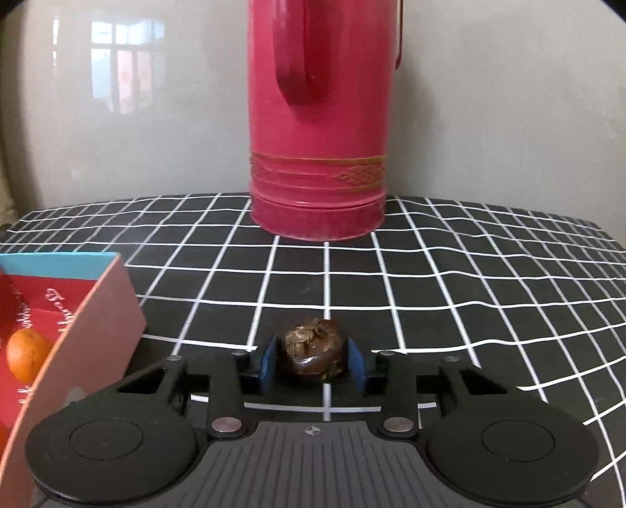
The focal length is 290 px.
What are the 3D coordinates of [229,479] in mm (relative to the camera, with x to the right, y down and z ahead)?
(-14, 37, 40)

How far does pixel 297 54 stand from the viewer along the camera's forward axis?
15.6 cm

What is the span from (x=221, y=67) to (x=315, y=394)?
381mm

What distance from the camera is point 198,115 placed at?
0.332 meters

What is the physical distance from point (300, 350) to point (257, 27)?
0.803ft

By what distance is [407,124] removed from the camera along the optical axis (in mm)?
337

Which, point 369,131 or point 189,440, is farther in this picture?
point 369,131

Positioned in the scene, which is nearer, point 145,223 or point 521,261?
point 521,261

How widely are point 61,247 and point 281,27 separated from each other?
337mm

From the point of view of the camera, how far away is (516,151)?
33.9 cm

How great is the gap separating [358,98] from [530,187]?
36.0cm

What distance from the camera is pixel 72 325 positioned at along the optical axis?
3.82 inches

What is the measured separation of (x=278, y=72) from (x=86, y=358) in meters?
0.210

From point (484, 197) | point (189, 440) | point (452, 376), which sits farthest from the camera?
point (484, 197)

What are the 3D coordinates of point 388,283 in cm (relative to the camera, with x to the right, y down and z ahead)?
(5.9, 1.0, 22.1)

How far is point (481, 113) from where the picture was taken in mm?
316

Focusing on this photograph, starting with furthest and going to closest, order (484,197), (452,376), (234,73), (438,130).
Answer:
(484,197) → (438,130) → (234,73) → (452,376)

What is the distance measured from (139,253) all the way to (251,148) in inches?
6.00

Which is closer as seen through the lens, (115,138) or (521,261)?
(521,261)

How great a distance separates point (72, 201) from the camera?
15.43 inches

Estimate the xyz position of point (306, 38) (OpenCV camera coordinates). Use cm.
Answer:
(-0.4, -16.9, 16.3)

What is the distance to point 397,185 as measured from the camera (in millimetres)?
383

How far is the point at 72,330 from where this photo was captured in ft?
0.317
